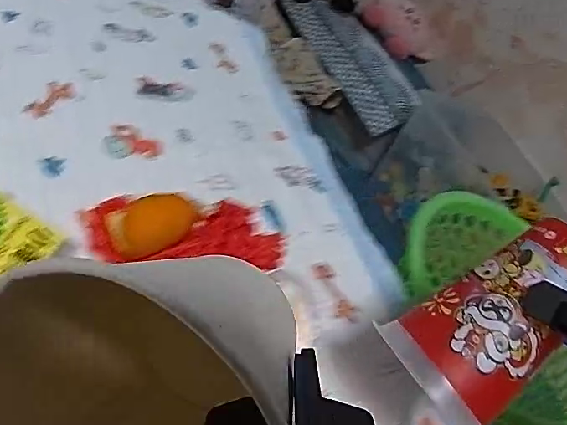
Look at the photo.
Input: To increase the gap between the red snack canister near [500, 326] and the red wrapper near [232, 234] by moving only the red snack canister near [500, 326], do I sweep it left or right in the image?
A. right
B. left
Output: A.
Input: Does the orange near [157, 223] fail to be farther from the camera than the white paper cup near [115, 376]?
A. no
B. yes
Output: A.
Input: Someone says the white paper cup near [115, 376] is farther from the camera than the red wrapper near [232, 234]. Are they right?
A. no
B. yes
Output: A.
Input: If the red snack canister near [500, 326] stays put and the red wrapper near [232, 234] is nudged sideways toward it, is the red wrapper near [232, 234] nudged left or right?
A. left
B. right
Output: B.
